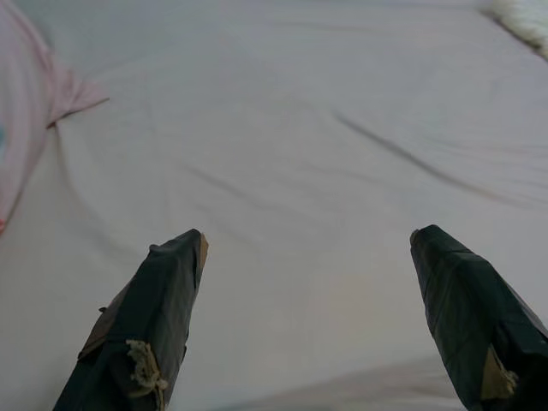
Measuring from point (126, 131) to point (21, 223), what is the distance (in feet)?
0.572

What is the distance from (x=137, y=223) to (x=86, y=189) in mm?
80

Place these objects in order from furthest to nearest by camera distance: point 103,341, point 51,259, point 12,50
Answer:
point 12,50
point 51,259
point 103,341

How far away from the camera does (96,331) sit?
65mm

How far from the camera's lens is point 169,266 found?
78 mm

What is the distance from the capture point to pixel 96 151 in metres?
0.446

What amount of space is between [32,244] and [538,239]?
0.637m

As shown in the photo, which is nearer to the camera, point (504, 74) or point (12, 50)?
point (12, 50)

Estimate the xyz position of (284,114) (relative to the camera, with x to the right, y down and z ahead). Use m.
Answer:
(0.014, -0.136, 0.552)

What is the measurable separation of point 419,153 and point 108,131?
46.7cm

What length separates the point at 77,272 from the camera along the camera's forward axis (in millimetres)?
345

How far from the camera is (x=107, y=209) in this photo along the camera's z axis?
0.395 m

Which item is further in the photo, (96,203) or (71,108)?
(71,108)

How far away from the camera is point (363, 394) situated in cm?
34.5

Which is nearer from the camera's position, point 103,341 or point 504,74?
point 103,341

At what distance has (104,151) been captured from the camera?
448mm

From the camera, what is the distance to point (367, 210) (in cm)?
45.8

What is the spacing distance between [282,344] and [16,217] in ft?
1.038

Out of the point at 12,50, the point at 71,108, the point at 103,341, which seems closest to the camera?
the point at 103,341

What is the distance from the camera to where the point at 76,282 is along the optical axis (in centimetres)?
33.9

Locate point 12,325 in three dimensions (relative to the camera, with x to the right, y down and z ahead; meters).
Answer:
(-0.238, 0.115, 0.308)

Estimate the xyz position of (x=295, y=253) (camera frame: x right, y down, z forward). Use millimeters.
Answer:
(23, 62, 399)

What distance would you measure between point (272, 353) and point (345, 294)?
103mm
